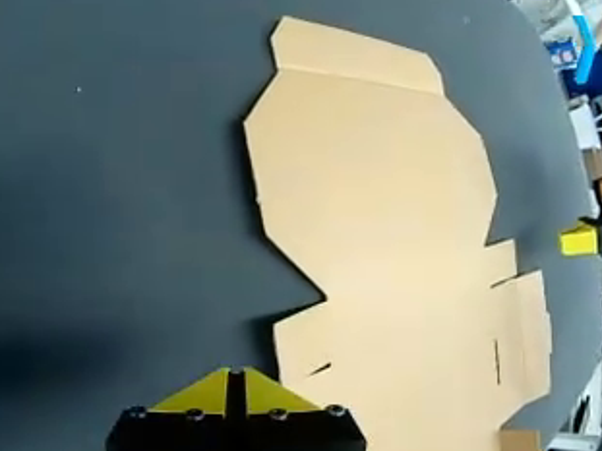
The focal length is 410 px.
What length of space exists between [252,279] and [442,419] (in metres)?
0.194

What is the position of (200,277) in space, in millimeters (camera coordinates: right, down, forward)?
(-47, 25, 187)

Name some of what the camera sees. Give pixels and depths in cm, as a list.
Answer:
- table [2, 157]: 14.1 cm
- flat box [382, 211]: 26.4 cm

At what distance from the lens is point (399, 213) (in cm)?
27.4

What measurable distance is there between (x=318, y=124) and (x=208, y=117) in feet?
0.235

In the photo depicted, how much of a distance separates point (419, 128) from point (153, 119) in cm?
20.7

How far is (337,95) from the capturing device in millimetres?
260

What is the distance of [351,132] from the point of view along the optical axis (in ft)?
0.854

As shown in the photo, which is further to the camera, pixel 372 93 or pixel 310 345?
pixel 372 93

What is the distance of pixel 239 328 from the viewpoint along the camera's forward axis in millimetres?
194

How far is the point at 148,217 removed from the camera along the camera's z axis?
6.99 inches

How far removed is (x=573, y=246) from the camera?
0.337 m

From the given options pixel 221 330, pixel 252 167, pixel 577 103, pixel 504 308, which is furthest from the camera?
pixel 577 103

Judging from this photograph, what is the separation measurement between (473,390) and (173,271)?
26.7 cm

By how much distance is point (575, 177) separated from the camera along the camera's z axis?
1.918 feet

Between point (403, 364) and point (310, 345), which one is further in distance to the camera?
point (403, 364)

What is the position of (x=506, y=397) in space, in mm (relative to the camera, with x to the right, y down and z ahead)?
(205, 164, 336)

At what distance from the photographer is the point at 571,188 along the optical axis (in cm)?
55.4
